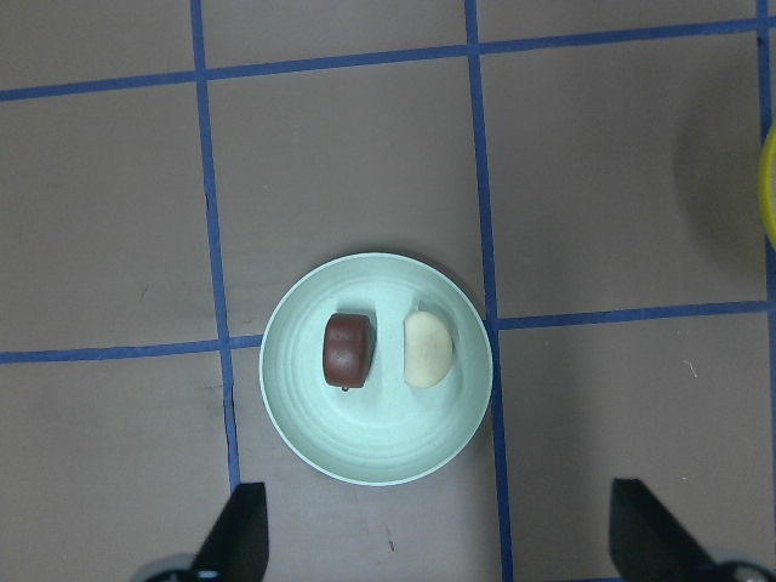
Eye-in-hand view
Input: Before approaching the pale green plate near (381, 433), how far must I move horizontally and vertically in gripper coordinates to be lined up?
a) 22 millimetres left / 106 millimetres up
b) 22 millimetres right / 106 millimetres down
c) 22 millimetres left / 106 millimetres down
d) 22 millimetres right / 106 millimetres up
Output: c)
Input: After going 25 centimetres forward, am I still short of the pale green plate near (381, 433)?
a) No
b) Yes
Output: b)
